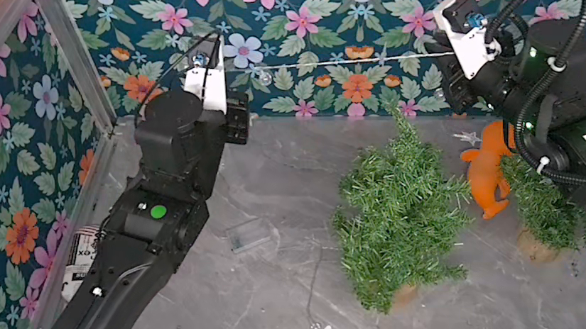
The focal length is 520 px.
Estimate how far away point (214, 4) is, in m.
1.03
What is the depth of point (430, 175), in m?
0.68
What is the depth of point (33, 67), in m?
0.97
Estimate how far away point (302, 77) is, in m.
1.18
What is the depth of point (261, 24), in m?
1.06
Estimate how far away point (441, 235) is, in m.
0.75
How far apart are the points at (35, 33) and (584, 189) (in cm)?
98.2
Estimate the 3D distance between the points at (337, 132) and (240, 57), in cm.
28.4
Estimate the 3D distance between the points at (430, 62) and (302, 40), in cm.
28.4
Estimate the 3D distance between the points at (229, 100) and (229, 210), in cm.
48.7
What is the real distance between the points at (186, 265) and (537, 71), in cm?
73.2
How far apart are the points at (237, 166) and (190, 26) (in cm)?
30.8
